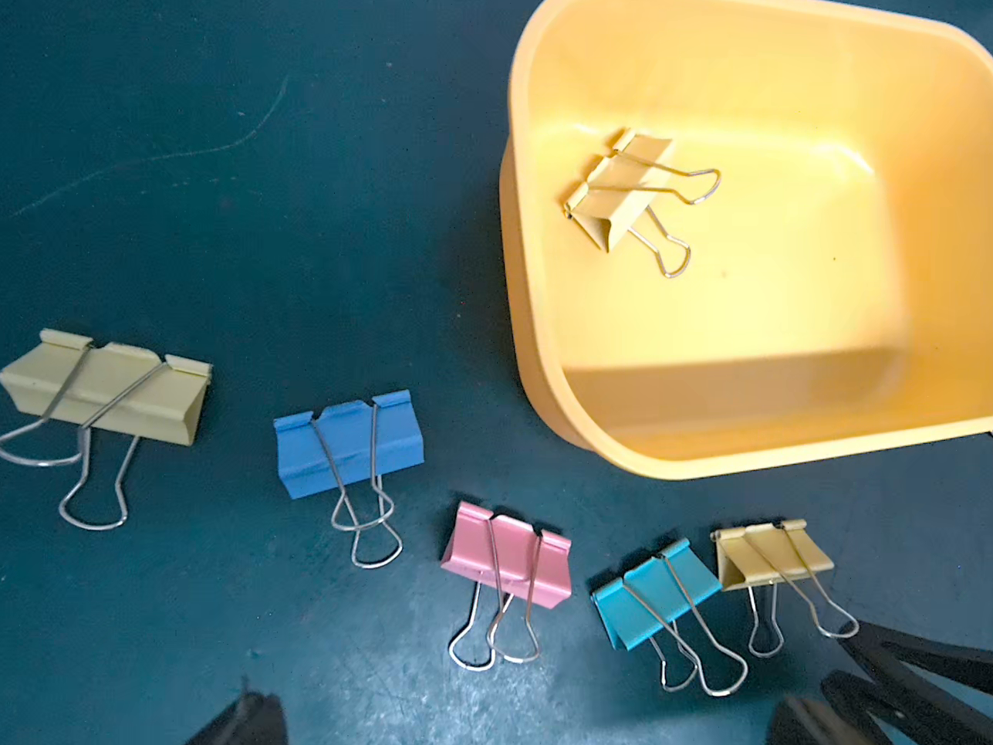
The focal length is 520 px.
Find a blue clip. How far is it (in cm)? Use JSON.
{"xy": [667, 587], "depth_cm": 23.3}
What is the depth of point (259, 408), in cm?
19.6
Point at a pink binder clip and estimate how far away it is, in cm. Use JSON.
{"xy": [497, 552], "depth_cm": 20.8}
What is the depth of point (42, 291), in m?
0.179
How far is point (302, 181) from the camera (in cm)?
20.4
